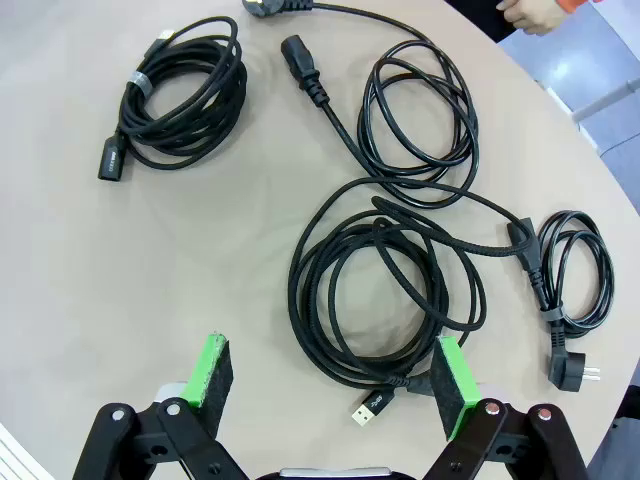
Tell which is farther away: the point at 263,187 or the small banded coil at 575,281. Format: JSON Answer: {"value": "small banded coil at 575,281"}
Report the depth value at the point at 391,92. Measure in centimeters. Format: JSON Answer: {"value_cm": 28.6}
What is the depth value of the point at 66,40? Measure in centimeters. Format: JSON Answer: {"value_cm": 24.1}
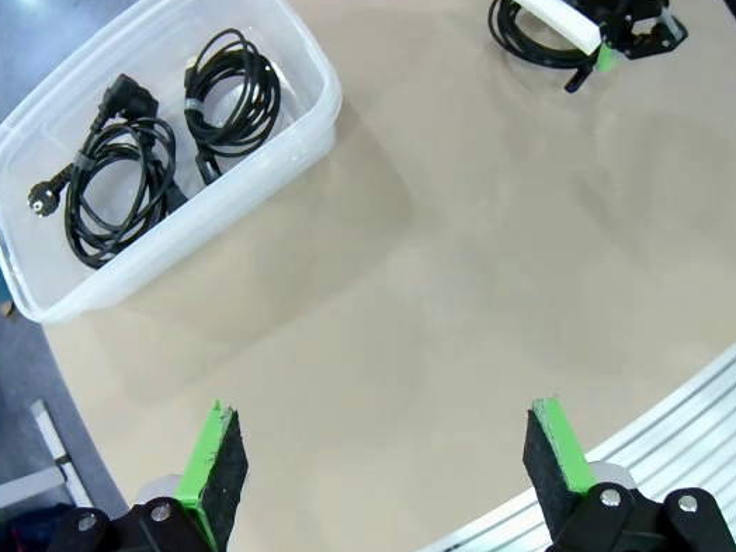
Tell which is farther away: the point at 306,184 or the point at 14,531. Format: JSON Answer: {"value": "point at 14,531"}
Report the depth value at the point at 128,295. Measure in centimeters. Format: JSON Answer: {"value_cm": 47.0}
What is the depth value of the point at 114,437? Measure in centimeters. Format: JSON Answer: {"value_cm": 46.7}
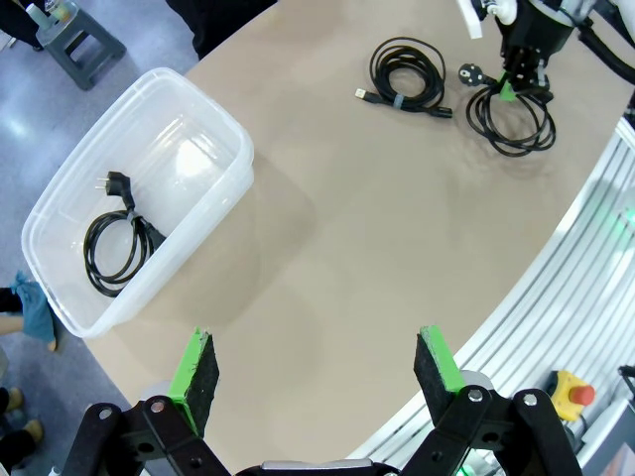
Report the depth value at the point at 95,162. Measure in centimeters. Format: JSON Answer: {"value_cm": 43.2}
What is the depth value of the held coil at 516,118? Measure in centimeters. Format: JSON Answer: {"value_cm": 48.0}
